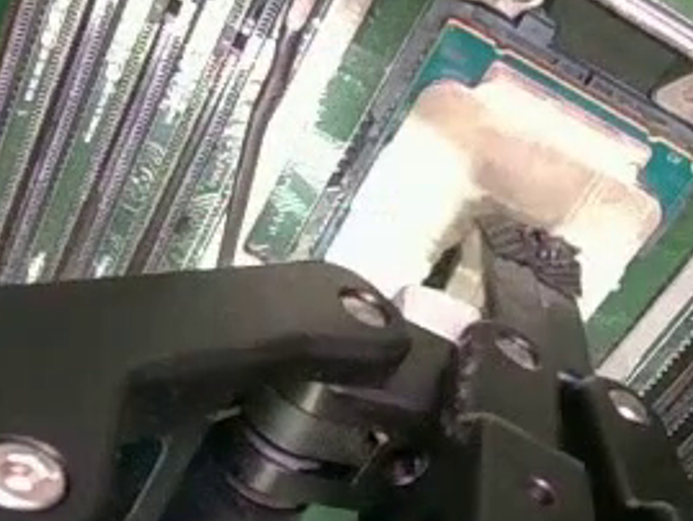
For this photo, is point column 83, row 292 or point column 289, row 34 closer to the camera?
Point column 83, row 292 is closer to the camera.
Could you tell me how far apart point column 106, row 145 and point column 256, row 107 really are?
Somewhere around 2.5 centimetres.
Along the viewing direction, how far away is point column 457, row 380?
11.2 centimetres or so.
Find the distance between point column 256, row 107 and the camera.
Somewhere near 16.0 centimetres.
Find the real distance, not the image one, between point column 462, row 55 and point column 83, row 292.
Estimated: 7.6 centimetres.
whether point column 106, row 145 is farther from the viewer than point column 580, row 470
Reply YES or NO.
YES
Give me the depth of point column 462, row 55.
The camera is 14.8 centimetres from point column 462, row 55.
